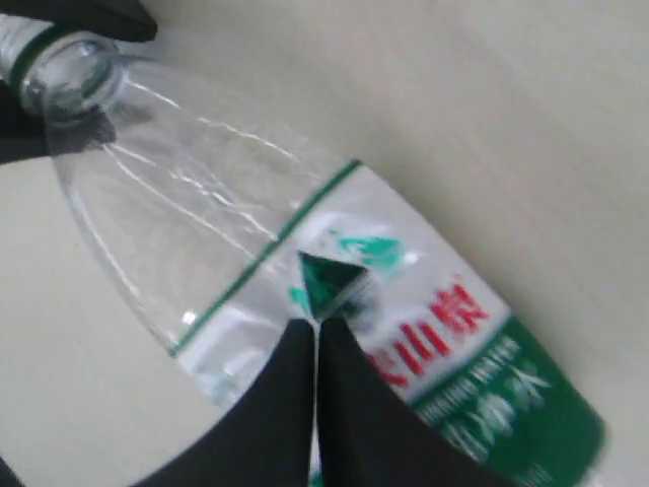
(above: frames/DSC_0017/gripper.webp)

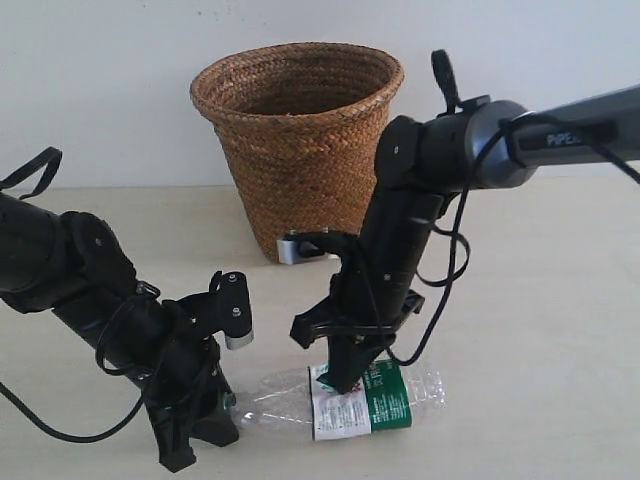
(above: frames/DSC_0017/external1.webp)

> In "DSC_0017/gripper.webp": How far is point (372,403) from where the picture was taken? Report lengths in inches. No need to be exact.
3
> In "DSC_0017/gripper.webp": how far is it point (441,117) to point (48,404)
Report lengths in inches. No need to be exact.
9
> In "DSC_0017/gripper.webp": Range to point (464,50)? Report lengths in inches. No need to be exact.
5
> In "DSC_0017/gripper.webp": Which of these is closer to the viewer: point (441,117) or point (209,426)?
point (441,117)
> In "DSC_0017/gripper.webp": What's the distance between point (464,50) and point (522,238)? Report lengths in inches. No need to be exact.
2
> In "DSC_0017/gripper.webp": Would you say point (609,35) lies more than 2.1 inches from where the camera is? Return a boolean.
true
